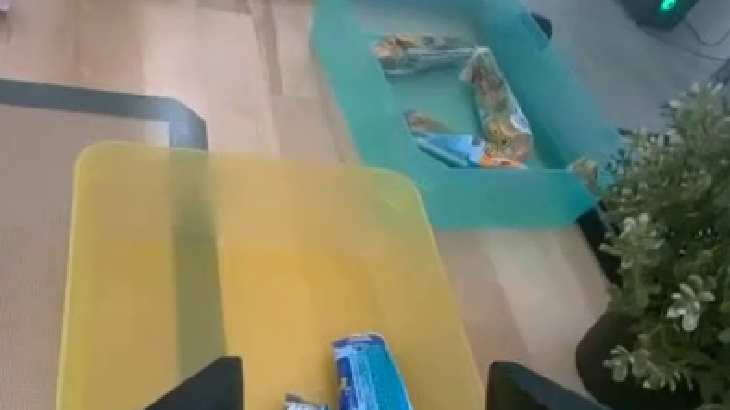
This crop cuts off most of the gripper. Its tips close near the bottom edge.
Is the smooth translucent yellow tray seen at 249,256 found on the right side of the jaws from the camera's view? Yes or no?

No

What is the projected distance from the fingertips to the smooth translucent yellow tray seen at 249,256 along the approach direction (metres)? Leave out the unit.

0.260

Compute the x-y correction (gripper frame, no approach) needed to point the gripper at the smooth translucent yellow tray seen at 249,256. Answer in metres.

left 0.049, then down 0.057

